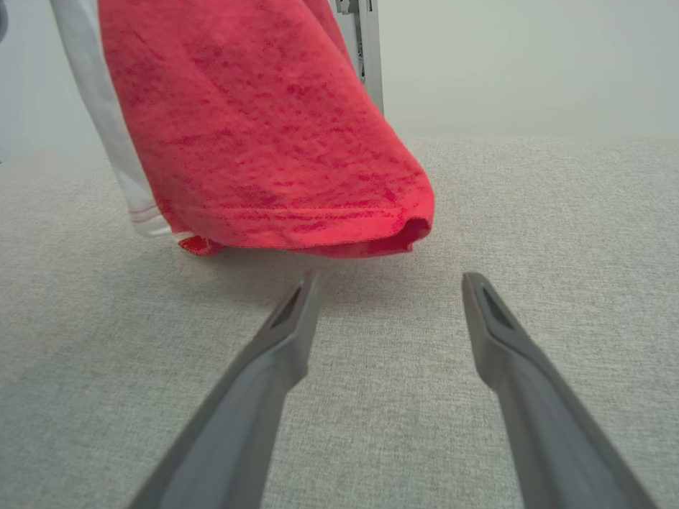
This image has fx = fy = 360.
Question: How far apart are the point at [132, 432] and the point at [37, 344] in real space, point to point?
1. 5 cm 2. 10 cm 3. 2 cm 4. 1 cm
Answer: 2

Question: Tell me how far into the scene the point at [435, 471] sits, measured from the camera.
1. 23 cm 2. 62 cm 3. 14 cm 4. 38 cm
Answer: 3

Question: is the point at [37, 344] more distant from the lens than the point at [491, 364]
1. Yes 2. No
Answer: 1

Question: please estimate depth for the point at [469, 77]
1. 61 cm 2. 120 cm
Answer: 1

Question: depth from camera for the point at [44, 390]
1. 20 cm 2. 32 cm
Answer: 1

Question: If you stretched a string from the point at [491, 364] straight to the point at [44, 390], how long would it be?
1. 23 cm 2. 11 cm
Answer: 1

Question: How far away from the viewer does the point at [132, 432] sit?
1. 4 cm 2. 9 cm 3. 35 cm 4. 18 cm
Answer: 4

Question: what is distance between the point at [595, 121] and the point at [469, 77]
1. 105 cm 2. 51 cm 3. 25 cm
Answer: 3

